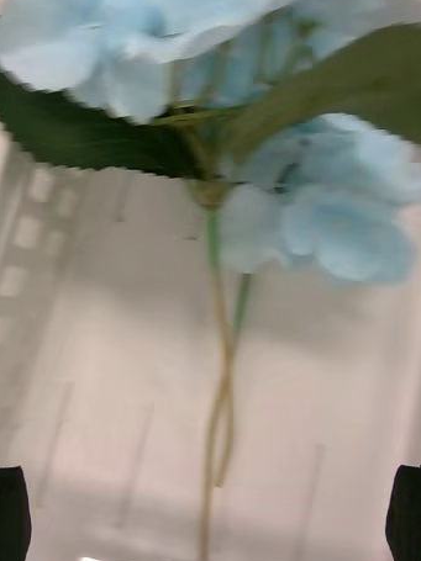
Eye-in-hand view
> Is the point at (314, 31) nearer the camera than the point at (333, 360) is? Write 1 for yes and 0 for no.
1
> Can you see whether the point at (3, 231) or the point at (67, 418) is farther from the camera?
the point at (67, 418)
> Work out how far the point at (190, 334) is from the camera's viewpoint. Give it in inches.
12.0 inches
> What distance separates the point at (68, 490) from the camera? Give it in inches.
11.7 inches
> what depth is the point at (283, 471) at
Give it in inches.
11.9 inches
